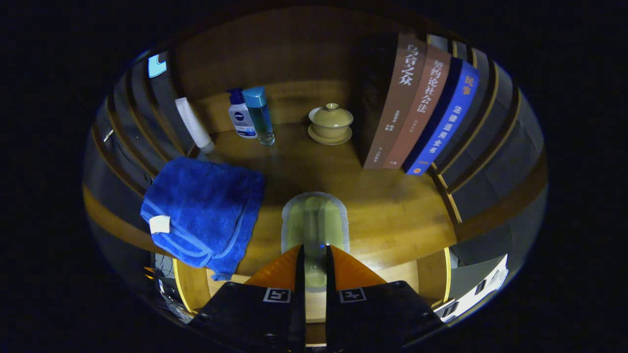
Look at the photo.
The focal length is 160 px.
Out of the wooden countertop near (392, 206) and the saucer near (330, 141), closest to the camera is the wooden countertop.
The range offset of the point at (427, 264) beyond the blue towel near (204, 211) is 6.4 cm.
Depth-wise, of the white tube near (194, 125) and the point at (224, 196), the nearer is the point at (224, 196).
